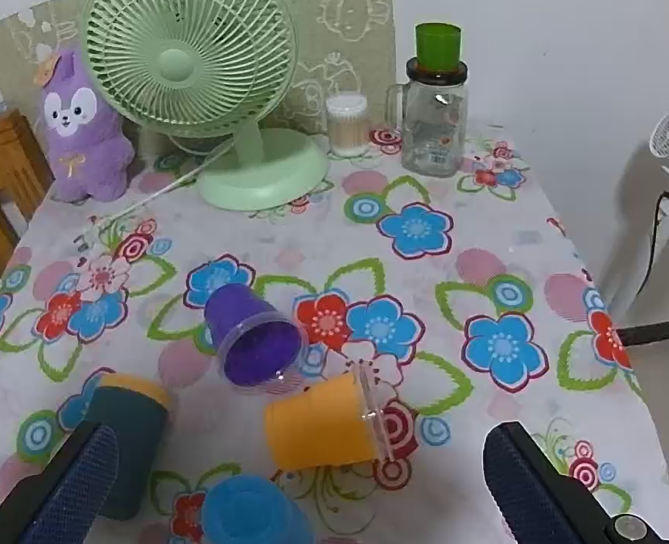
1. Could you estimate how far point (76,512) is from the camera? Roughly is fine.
roughly 8 cm
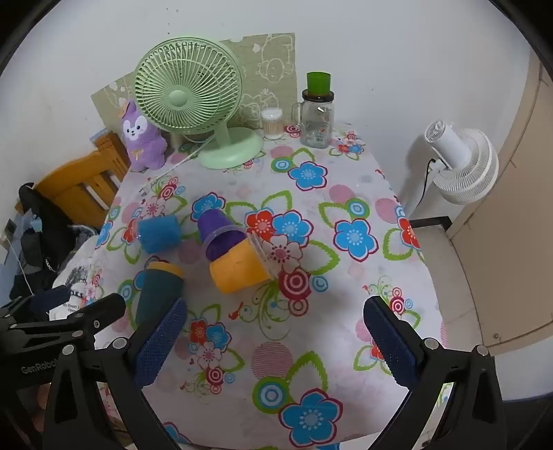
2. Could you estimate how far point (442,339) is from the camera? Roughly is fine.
roughly 24 cm
